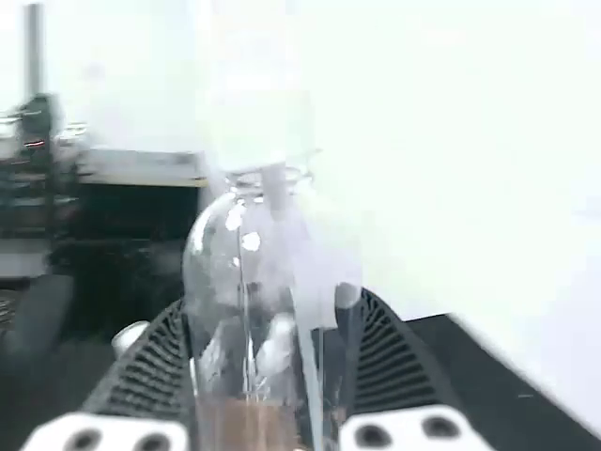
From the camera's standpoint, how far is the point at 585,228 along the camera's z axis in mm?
505

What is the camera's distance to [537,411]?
462 mm

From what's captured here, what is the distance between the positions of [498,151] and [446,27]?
0.167 meters

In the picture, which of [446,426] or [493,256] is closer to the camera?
[446,426]

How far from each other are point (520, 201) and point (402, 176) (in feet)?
0.491

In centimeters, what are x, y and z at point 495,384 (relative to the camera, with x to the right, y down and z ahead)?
(23.3, 19.2, 49.9)

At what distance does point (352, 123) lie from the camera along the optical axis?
1.974 ft

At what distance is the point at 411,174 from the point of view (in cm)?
58.7

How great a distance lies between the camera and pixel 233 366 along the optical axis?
0.346ft

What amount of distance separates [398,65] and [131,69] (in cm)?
85.4

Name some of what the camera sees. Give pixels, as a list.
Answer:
- capped bottle [245,273]

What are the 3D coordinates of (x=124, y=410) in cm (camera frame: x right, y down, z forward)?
(-3.3, 3.6, 8.2)

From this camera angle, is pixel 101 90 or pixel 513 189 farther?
pixel 101 90

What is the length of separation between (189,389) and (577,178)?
55.2 centimetres

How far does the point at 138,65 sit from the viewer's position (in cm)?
115.2

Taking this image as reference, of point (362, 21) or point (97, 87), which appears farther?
point (97, 87)

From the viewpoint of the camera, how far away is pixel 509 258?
1.833ft

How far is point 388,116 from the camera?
580 millimetres
